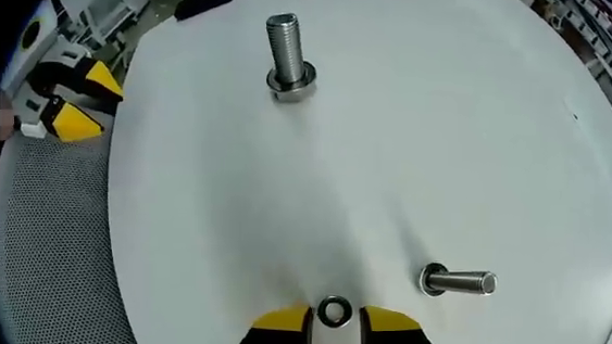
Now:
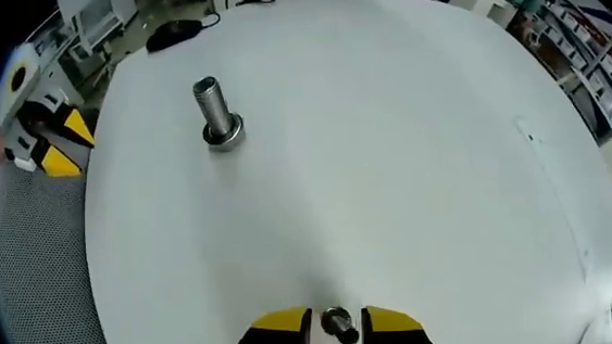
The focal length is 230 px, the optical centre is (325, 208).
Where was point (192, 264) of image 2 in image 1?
[257, 234]
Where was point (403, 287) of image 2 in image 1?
[492, 253]
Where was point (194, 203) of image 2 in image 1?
[255, 161]
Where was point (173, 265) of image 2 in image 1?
[229, 237]
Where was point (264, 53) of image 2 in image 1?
[316, 14]
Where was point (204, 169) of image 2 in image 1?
[267, 123]
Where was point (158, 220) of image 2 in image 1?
[206, 184]
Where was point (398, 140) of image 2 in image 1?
[471, 105]
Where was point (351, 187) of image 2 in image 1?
[438, 146]
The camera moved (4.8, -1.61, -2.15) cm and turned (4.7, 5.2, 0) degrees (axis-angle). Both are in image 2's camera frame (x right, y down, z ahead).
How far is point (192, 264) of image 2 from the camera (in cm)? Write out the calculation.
Match in image 1: (257, 234)
Lens distortion: too large to triangulate
Estimated depth ≈ 15.3 cm
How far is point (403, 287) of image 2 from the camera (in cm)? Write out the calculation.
Match in image 1: (492, 253)
Lens distortion: too large to triangulate
Estimated depth ≈ 15.9 cm
